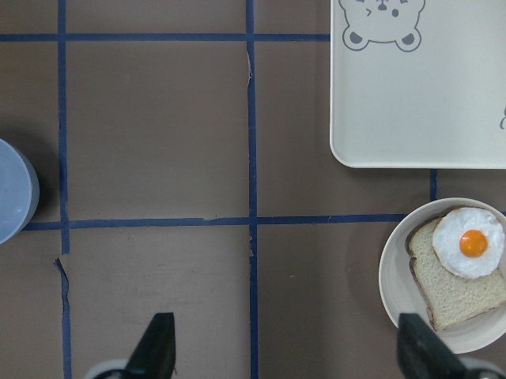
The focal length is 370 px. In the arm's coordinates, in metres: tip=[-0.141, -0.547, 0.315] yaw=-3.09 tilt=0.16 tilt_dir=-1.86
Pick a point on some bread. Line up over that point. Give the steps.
Bread: at (455, 299)
Where the gripper would land: (254, 243)
Gap right in the picture ≈ 0.257 m
Gap up in the picture ≈ -0.076 m
Picture right, in the arm's axes = (cos(yaw), sin(yaw)) = (cos(-3.09), sin(-3.09)) = (-0.999, -0.052)
Picture up, in the arm's axes = (-sin(yaw), cos(yaw)) = (0.052, -0.999)
Move = gap right × picture right + gap up × picture up = 0.257 × (-0.999, -0.052) + (-0.076) × (0.052, -0.999) = (-0.261, 0.063) m
Target = tip + move = (-0.141, -0.547) + (-0.261, 0.063) = (-0.402, -0.484) m
Distance to move = √((-0.261)² + 0.063²) = 0.268 m
Lined up before the move (within 0.02 m)? 0.268 ≥ 0.02, so no
